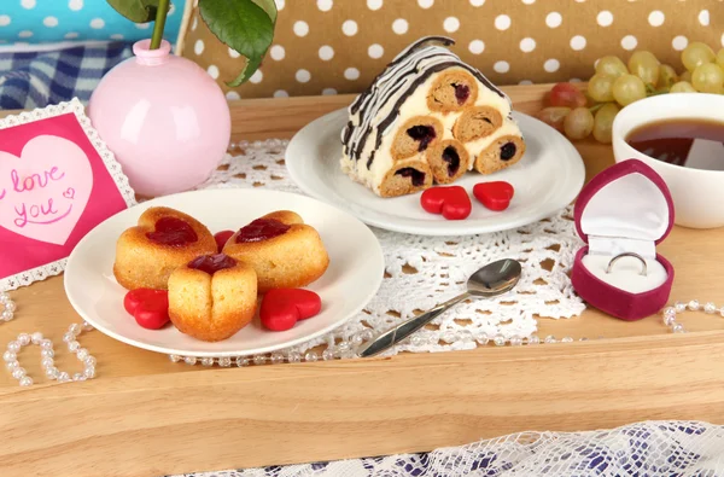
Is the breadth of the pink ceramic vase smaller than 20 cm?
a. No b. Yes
b
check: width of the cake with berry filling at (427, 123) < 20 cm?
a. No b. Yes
b
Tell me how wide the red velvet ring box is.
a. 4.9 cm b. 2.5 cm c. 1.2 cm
a
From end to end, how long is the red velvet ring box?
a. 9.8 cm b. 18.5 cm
a
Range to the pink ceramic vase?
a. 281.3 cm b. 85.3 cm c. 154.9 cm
b
